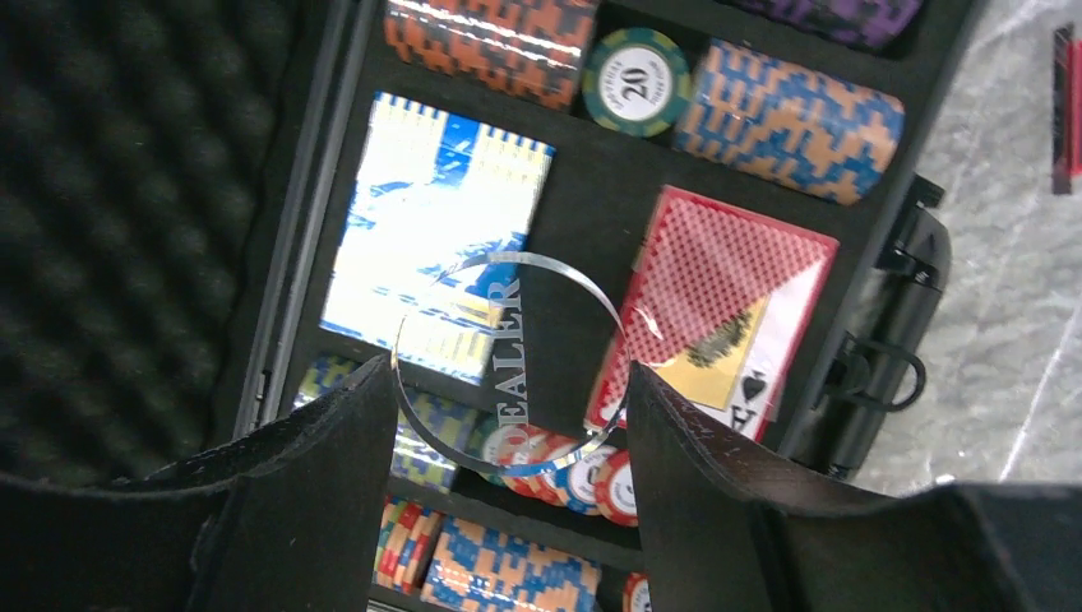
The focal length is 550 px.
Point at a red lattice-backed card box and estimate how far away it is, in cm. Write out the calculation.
Pixel: (730, 268)
Endpoints: (634, 275), (798, 340)
Apparent span = √((798 - 634)² + (340 - 275)²) = 176 px
Actual span ≈ 6.5 cm
Distance from the camera = focal length · actual span / apparent span = 550 · 6.5 / 176 = 20.3 cm
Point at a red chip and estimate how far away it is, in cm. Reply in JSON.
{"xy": [614, 487], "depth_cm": 23.8}
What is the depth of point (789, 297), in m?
0.197
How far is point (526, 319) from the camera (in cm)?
20.7
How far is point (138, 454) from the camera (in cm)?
21.6
